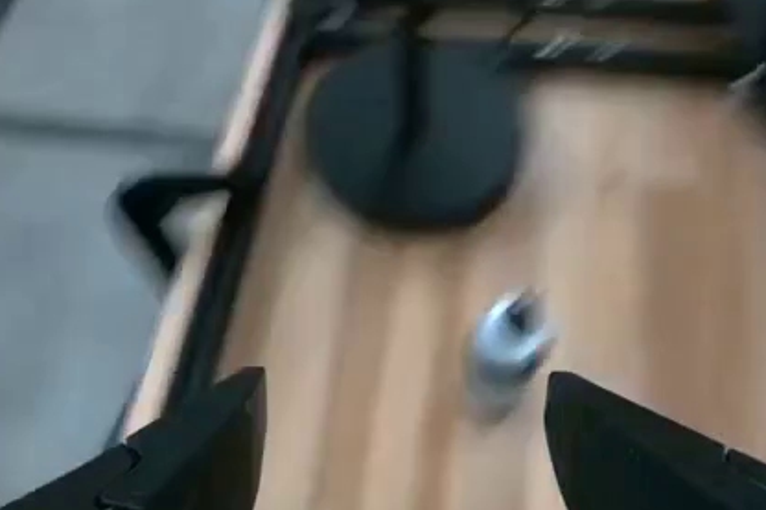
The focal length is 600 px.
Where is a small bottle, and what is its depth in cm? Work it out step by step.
Position in the image: (512, 339)
Opposite edges: (473, 335), (535, 371)
Span in the image = √((535 − 473)² + (371 − 335)²) = 72 px
Physical span ≈ 3.2 cm
Depth = focal length × physical span / span in the image = 600 × 3.2 / 72 = 26.7 cm
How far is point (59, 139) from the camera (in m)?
1.543
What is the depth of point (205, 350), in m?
0.350
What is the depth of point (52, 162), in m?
1.511
